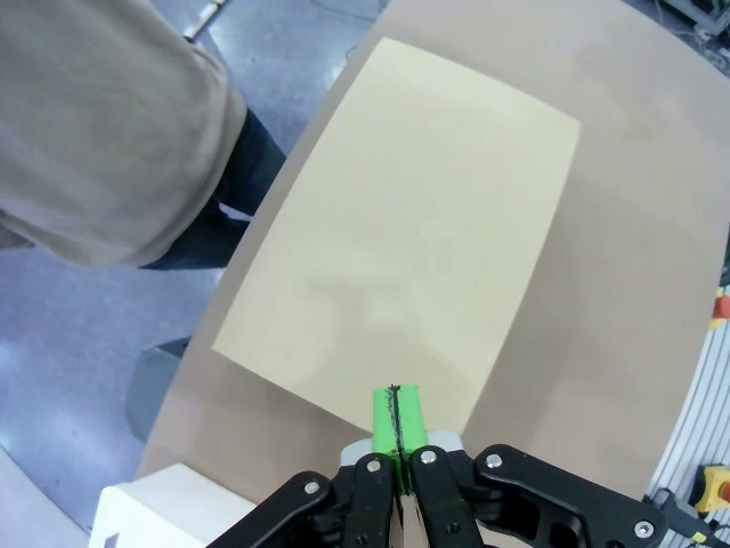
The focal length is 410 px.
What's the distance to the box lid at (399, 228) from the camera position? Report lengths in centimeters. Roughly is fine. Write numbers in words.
thirty-three centimetres

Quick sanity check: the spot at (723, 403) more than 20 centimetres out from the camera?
yes

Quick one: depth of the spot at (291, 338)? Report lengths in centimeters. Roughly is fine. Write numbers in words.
thirty-two centimetres

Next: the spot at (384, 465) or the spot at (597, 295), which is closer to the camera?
the spot at (384, 465)

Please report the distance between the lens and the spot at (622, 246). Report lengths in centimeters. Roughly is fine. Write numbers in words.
forty-four centimetres

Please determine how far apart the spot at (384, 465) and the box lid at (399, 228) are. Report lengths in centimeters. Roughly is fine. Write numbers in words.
twenty-five centimetres

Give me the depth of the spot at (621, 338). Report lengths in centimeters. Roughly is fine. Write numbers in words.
forty-three centimetres

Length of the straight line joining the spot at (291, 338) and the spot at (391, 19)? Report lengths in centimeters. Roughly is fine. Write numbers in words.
forty-five centimetres

